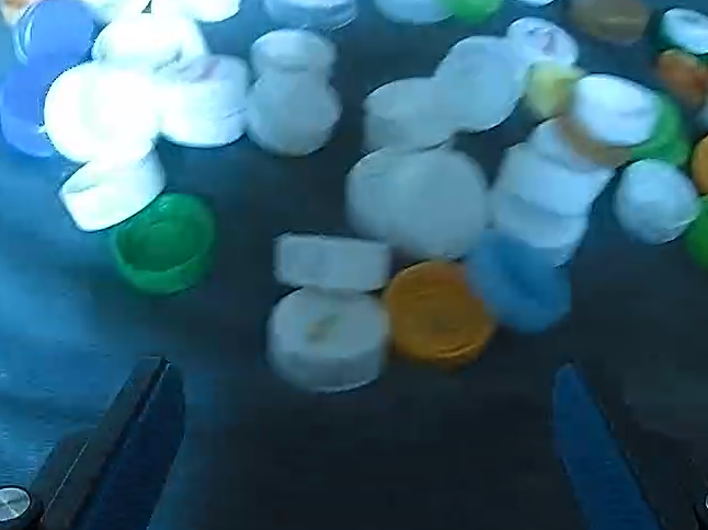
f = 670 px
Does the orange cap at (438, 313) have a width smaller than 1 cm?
No
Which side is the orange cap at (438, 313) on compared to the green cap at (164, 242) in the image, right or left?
right
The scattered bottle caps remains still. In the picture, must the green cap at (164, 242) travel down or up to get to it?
up
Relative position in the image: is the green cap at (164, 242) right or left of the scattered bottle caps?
left
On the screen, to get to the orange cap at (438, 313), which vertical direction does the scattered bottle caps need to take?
down
